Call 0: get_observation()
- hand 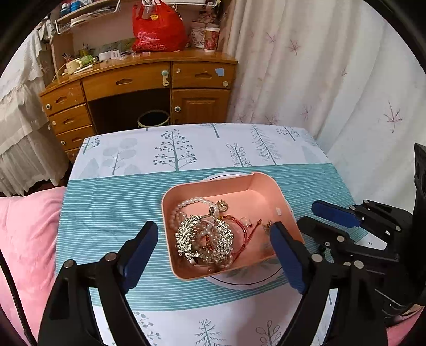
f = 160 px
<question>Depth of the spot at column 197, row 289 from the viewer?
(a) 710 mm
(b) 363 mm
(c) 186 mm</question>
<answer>(c) 186 mm</answer>
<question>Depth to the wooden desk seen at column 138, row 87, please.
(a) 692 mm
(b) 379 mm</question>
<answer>(a) 692 mm</answer>
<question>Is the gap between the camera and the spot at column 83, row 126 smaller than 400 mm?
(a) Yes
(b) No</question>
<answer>(b) No</answer>
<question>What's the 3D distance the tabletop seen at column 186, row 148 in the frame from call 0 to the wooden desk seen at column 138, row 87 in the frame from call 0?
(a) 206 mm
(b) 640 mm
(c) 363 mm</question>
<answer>(b) 640 mm</answer>
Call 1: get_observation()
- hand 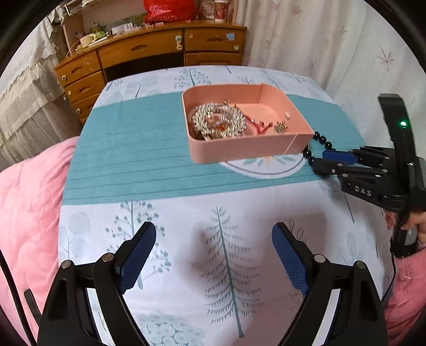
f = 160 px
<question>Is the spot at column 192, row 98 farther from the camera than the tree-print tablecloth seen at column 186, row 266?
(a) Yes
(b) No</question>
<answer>(a) Yes</answer>
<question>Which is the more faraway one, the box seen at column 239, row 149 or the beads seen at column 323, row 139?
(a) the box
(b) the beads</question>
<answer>(b) the beads</answer>
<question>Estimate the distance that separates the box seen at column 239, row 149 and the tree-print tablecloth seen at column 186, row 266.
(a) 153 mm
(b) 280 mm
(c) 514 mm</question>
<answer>(a) 153 mm</answer>
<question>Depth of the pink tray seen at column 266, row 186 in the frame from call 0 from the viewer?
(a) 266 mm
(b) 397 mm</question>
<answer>(a) 266 mm</answer>
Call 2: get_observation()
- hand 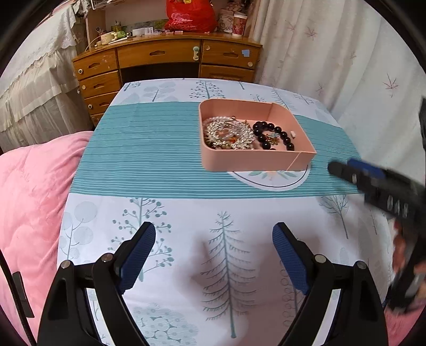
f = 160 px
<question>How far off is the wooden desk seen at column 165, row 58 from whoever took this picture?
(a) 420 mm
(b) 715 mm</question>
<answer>(b) 715 mm</answer>
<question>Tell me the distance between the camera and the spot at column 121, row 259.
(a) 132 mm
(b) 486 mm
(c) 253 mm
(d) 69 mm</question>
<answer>(d) 69 mm</answer>
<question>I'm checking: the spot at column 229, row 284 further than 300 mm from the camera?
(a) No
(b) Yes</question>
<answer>(a) No</answer>
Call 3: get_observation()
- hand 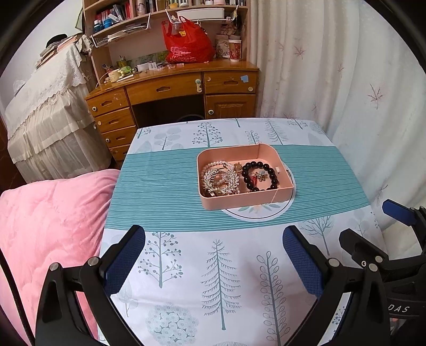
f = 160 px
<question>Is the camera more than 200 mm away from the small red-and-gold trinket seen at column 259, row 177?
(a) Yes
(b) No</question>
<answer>(a) Yes</answer>
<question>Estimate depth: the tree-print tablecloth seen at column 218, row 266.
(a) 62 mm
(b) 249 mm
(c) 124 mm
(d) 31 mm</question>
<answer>(b) 249 mm</answer>
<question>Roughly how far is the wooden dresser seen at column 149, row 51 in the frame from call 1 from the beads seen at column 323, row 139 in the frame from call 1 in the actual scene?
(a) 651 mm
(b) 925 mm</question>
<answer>(b) 925 mm</answer>
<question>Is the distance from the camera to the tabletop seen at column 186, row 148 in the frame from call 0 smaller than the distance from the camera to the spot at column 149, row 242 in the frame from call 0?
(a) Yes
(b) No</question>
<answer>(b) No</answer>
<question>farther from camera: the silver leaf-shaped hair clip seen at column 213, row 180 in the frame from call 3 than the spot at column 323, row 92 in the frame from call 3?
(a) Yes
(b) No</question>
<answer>(b) No</answer>
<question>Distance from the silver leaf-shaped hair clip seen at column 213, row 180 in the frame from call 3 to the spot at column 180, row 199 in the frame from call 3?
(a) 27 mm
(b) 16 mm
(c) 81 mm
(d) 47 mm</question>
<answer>(c) 81 mm</answer>
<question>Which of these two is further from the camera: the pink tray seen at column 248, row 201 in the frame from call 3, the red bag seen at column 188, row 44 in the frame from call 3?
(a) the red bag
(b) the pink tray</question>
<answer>(a) the red bag</answer>
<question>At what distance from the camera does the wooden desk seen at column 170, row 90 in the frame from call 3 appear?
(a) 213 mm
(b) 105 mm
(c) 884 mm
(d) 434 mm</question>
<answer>(c) 884 mm</answer>
